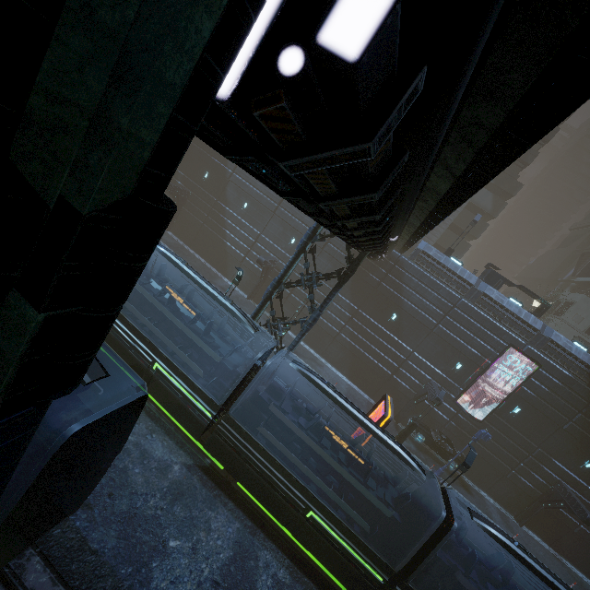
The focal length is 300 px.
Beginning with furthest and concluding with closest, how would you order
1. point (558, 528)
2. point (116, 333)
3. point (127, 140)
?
point (558, 528)
point (116, 333)
point (127, 140)

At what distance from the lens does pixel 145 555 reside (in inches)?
360

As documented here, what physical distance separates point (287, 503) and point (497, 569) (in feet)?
28.2

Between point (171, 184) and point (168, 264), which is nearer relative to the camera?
point (168, 264)

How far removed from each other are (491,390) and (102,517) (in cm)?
2720

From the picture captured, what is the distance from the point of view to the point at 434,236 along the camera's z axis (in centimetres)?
3475

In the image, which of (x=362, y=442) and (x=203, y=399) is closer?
(x=203, y=399)

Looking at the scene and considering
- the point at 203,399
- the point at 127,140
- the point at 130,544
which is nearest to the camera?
the point at 127,140

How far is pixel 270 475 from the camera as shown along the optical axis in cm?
1121

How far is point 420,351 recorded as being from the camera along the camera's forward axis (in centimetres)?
2595

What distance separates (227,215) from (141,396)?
2578 cm

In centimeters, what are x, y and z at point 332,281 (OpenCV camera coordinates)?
(350, -125, 2769)

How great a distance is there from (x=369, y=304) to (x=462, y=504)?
1618 cm

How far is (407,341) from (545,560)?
18.2m

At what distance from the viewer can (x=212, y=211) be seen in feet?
99.9

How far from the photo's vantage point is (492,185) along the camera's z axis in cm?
3562

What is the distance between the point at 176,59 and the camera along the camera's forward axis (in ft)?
3.47

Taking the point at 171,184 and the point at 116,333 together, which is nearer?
the point at 116,333

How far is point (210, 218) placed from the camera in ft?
101

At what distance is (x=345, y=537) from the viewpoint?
10.5 metres

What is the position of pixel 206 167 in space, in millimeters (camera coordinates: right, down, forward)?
(-9093, -13187, 30469)

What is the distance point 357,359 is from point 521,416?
1370cm

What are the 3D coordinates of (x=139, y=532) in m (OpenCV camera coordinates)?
(-5.02, 7.67, 9.53)
